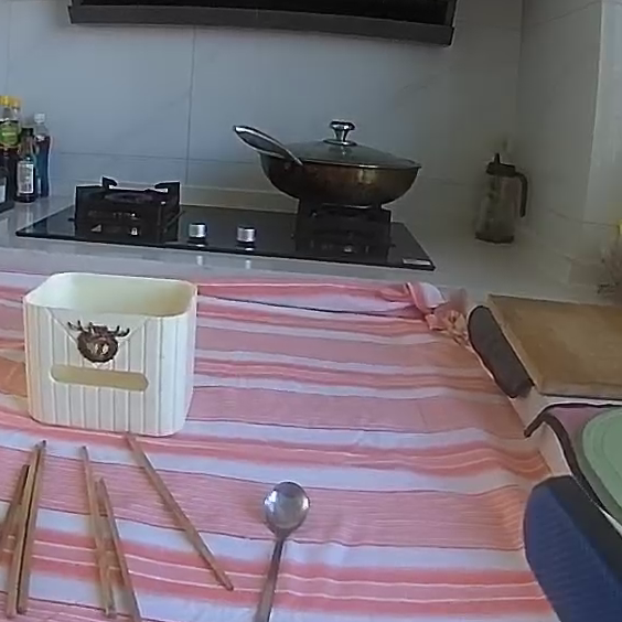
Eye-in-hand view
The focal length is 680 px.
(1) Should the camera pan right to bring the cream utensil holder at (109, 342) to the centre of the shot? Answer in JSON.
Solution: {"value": "no"}
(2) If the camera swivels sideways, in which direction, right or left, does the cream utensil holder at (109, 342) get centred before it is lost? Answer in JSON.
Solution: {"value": "left"}
